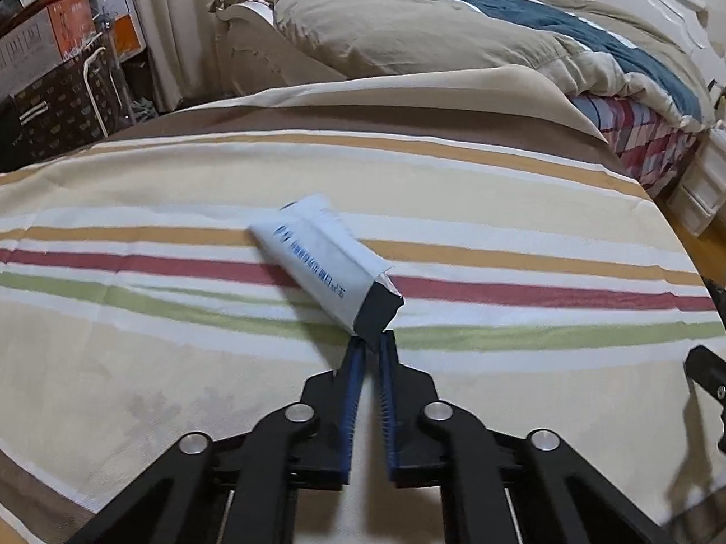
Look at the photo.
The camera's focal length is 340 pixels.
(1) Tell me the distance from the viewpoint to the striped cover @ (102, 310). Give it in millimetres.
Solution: Roughly 127 mm from the viewpoint.
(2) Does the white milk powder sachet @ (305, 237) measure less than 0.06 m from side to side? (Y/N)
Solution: Y
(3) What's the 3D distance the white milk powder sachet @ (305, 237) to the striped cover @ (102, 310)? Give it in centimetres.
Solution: Roughly 10.7 cm.
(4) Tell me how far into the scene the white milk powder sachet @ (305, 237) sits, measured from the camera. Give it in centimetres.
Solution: I'd say 14.2 cm.
